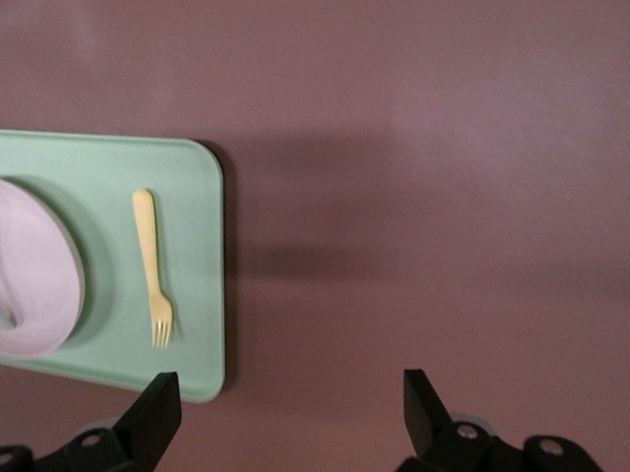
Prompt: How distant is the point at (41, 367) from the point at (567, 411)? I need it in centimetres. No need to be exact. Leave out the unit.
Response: 55

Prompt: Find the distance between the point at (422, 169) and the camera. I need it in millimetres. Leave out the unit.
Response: 309

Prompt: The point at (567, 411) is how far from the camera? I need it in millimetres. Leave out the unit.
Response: 331

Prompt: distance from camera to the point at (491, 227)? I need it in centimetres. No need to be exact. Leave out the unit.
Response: 31

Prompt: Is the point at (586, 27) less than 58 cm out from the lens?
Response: Yes.

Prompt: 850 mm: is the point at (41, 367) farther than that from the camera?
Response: No.

